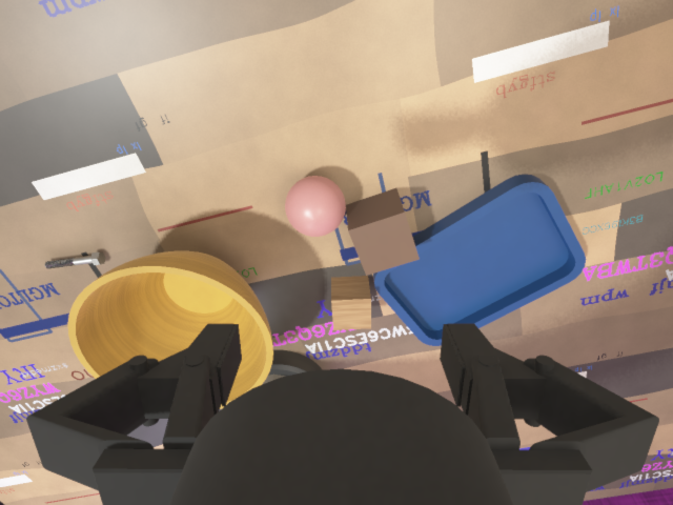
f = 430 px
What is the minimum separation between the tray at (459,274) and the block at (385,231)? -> 0.005 m
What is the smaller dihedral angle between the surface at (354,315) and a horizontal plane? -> 0 deg
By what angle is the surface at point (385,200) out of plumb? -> 0 deg
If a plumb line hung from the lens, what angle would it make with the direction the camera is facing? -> 32 deg
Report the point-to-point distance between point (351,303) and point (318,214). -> 0.083 m
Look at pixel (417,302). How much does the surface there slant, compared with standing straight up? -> 90 deg
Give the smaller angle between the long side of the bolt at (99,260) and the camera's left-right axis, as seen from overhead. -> 8 deg
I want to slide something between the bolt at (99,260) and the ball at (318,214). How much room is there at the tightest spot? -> 0.148 m
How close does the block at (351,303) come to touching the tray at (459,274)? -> 0.004 m
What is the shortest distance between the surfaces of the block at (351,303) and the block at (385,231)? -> 0.027 m
